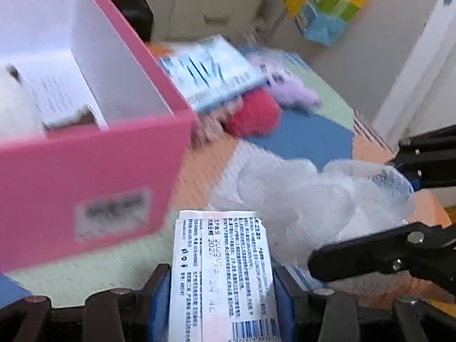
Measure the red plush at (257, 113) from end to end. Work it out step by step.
True size ~ 5.6 cm
Opposite edges: (241, 137), (271, 94)
Size in pixels = sqrt((271 - 241)**2 + (137 - 94)**2) = 52 px
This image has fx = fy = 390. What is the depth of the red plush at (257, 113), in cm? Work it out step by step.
Distance = focal length * true size / size in pixels = 390 * 5.6 / 52 = 42.0 cm
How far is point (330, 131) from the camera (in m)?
0.455
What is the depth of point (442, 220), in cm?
39.8
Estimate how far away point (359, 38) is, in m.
0.954
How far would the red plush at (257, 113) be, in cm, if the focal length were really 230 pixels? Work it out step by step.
Distance = focal length * true size / size in pixels = 230 * 5.6 / 52 = 24.8 cm
